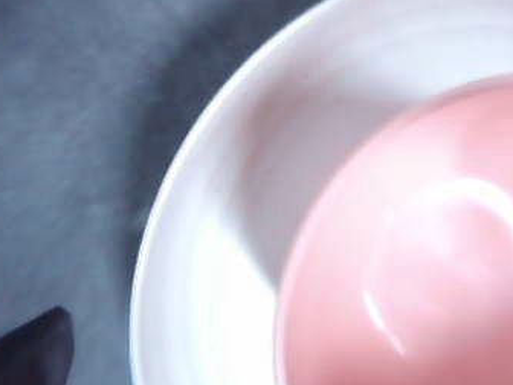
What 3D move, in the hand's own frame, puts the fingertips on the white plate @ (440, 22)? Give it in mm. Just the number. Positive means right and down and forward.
[28, -39, 85]
